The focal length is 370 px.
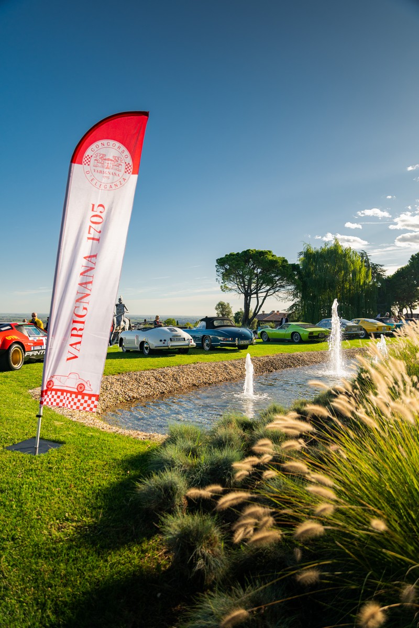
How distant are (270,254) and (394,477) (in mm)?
42543

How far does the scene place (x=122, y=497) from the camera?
11.4ft

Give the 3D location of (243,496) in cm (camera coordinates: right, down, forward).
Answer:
(19, 104, 211)

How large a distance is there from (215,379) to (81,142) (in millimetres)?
9175

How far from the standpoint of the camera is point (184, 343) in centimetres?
1586

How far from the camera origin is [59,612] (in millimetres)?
2248

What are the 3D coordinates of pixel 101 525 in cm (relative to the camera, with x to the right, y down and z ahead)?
(-88, 174, 307)

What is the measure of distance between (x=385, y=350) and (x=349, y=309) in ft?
100

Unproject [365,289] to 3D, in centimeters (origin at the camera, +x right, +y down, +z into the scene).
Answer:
(1469, -234, 3506)

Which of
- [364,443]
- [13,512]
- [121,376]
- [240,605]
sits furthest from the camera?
[121,376]

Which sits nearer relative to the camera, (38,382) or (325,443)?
(325,443)

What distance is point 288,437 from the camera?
4.59m

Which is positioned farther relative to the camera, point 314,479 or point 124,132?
point 124,132

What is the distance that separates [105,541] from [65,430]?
308 cm

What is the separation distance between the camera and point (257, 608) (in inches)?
81.8

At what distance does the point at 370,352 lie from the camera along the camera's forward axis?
2.91 metres

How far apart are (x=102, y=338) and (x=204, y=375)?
321 inches

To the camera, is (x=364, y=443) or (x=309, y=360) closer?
(x=364, y=443)

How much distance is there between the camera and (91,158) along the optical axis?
4.57 metres

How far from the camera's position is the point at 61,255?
4.43 meters

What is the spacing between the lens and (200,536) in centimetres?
265

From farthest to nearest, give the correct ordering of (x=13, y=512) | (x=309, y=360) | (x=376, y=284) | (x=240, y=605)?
1. (x=376, y=284)
2. (x=309, y=360)
3. (x=13, y=512)
4. (x=240, y=605)

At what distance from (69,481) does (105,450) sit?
96 cm
